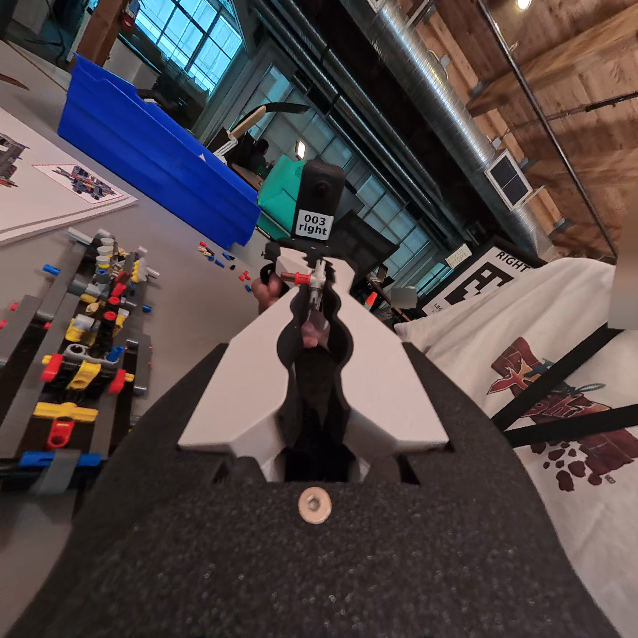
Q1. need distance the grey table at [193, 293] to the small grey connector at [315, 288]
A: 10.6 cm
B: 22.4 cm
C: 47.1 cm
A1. B

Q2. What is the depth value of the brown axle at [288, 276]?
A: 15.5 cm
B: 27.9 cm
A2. A

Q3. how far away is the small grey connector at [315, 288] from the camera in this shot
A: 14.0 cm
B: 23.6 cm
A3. A

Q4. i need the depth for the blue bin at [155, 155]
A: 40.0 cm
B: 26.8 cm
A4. A

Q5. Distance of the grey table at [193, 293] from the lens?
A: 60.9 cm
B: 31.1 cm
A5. B

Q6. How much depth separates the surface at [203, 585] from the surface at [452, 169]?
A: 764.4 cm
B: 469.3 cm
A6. B

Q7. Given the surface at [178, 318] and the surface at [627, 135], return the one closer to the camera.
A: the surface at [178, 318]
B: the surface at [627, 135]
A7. A

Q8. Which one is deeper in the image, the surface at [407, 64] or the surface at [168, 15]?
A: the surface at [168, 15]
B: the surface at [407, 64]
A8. A

